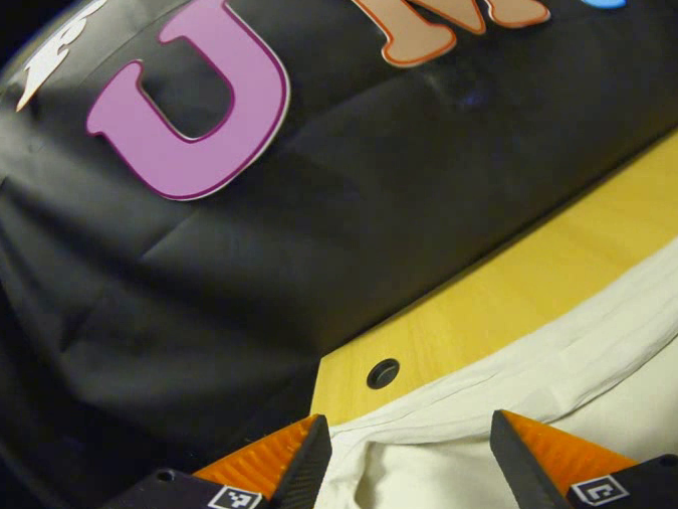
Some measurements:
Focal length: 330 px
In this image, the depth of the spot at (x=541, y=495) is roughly 5.5 cm.
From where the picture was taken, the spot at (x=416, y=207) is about 41.0 cm away.
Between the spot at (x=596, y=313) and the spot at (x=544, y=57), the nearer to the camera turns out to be the spot at (x=596, y=313).
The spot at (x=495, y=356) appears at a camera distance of 26.3 cm.
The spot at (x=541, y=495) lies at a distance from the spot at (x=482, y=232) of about 41.5 cm.
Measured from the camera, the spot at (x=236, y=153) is 37.3 cm away.
